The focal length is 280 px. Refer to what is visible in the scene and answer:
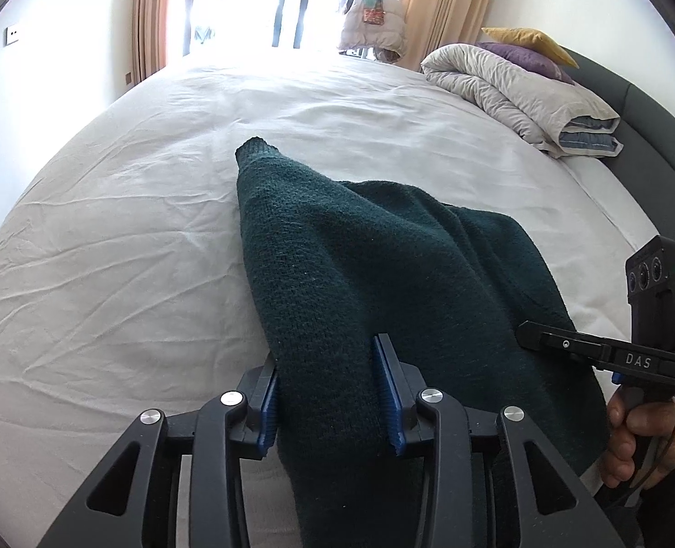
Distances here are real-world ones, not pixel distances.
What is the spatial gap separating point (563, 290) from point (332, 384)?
10.86 inches

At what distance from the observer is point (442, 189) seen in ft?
0.862

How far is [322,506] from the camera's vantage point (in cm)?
7.1

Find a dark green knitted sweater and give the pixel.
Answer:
(384,261)

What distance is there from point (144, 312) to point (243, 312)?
0.170ft

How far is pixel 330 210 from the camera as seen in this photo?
12.9 cm

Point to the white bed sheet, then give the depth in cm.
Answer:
(112,261), 12.4 cm

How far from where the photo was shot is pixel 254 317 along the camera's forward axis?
0.129 meters

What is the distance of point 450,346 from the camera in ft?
0.372

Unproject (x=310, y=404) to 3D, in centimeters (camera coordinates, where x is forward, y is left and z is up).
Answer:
(8.3, 0.9, -4.2)

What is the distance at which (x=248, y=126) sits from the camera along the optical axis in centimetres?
25.6

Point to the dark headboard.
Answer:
(655, 129)

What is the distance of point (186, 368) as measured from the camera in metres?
0.105

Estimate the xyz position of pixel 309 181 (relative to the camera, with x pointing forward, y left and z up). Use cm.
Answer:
(14.4, 1.5, 4.9)

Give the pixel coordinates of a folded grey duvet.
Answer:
(520, 88)

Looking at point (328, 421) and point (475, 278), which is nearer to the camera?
point (328, 421)

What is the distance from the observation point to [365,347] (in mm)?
100

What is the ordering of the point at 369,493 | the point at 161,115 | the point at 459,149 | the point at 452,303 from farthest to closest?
the point at 459,149
the point at 161,115
the point at 452,303
the point at 369,493

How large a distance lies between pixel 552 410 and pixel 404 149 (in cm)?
30.4

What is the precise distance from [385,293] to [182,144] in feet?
0.742

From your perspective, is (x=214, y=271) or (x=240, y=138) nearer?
(x=214, y=271)
